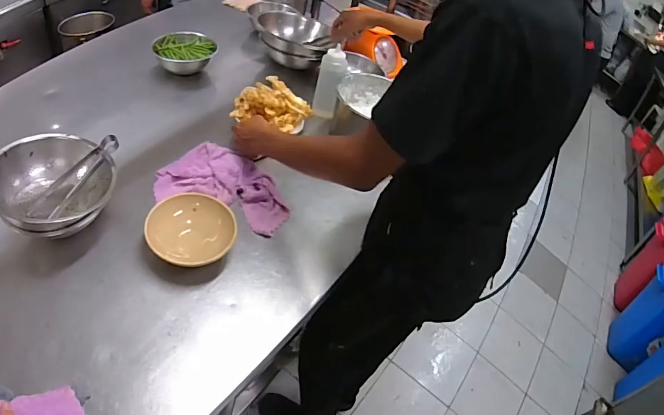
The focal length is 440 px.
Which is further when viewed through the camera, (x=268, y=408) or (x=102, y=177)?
(x=268, y=408)

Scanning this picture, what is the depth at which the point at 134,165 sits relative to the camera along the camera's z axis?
0.798 metres

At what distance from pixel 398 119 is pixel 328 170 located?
15.8 centimetres

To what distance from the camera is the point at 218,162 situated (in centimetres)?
83.4

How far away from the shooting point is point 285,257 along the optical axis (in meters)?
0.751

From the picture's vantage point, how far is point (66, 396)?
18.68 inches

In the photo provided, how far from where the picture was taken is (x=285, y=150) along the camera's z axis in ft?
2.243

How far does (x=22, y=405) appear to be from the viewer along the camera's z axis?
427 millimetres

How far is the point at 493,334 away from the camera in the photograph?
193.1 cm

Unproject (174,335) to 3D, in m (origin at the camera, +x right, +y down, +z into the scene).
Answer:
(-0.231, 0.190, 0.598)

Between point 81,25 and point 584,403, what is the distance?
125.80 inches

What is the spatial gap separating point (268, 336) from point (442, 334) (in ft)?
4.636

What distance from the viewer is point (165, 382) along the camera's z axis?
546 millimetres

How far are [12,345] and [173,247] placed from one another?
1.002 feet

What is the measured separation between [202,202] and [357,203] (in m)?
0.307

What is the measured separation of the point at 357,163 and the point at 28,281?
55.7 cm

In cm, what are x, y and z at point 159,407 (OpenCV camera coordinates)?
(-23.0, 27.4, 52.0)

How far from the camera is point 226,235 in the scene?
687 mm

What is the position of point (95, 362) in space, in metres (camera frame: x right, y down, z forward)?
(-0.336, 0.220, 0.531)
